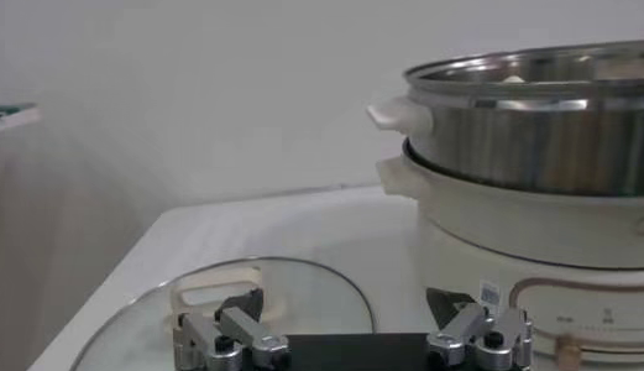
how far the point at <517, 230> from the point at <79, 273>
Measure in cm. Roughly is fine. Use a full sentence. The vector from the point at <517, 230> to the point at <79, 273> has a length of 81cm.
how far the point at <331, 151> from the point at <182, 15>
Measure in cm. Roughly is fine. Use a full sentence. The vector from the point at <331, 151> to the point at <182, 15> has a length of 32cm.
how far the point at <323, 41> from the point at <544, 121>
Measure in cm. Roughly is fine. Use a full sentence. The vector from the point at <323, 41> to the point at <544, 121> has a length of 47cm.
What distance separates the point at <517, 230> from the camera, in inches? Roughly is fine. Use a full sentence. The camera is separated from the point at <517, 230> by 11in.
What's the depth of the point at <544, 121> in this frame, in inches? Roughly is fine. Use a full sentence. Seen from the camera, the point at <544, 121> lies at a depth of 10in.
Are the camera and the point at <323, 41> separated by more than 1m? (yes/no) No
